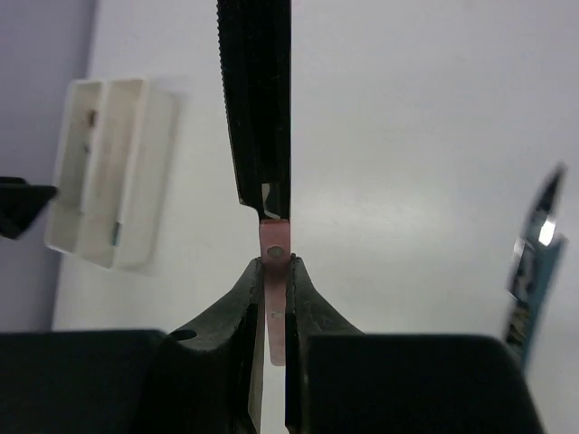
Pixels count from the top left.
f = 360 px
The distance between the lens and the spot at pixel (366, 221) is 0.36 m.
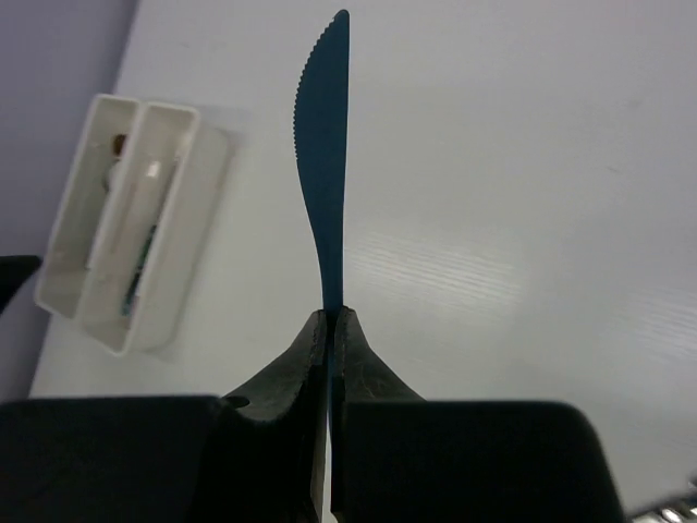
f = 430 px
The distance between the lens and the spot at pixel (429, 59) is 0.39 m.
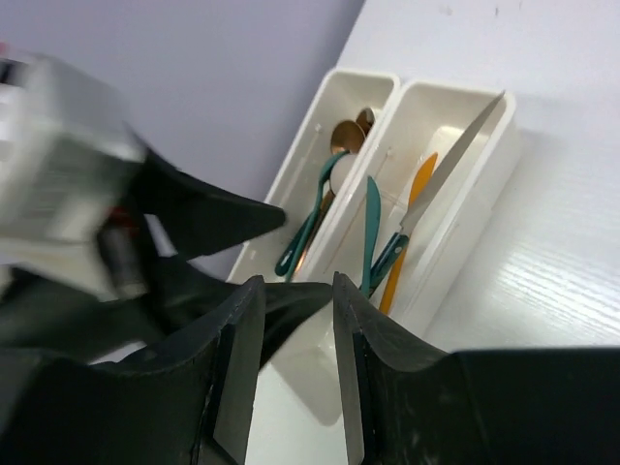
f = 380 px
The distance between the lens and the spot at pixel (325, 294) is 0.22 m.
